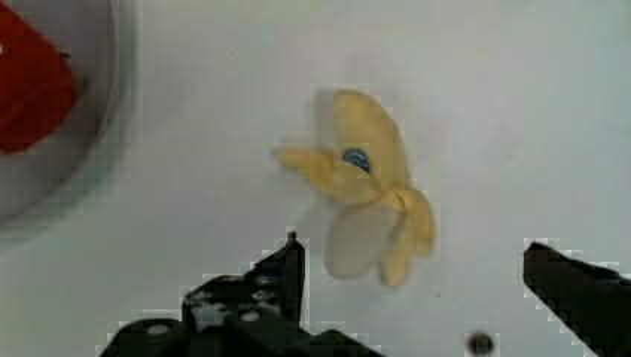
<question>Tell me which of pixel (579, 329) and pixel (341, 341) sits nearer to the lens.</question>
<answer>Pixel (341, 341).</answer>
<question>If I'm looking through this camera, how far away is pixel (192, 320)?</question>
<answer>About 103mm.</answer>
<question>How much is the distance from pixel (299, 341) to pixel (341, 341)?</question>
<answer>About 10mm.</answer>
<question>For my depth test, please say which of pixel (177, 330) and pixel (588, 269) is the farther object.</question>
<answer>Pixel (588, 269).</answer>
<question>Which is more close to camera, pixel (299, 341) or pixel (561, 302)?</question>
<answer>Pixel (299, 341).</answer>
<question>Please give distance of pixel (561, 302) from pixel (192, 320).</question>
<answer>About 112mm.</answer>
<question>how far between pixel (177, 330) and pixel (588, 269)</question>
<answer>About 116mm.</answer>
